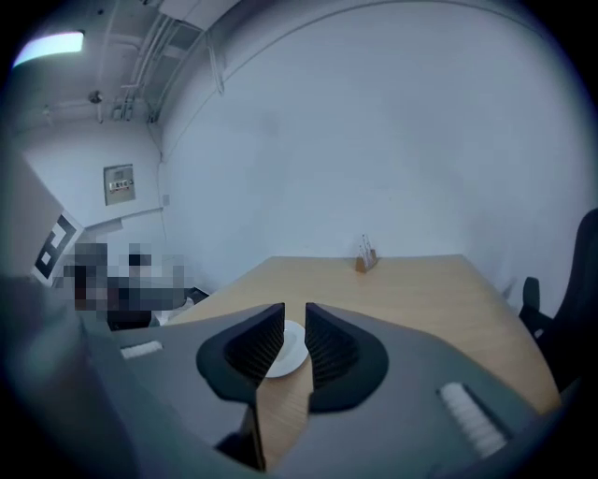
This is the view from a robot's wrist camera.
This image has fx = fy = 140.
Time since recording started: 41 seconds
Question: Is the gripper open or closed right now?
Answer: The gripper is open, with a gap between its two black fingers.

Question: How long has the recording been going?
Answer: 41 seconds

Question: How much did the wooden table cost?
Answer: I can't tell the table's price from a photo.

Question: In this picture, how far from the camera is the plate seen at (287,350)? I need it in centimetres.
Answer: About 25.2 cm.

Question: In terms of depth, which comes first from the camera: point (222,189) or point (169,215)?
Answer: Point (222,189).

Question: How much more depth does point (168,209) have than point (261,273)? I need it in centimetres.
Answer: About 101.8 cm.

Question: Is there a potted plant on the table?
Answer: No, there isn't.

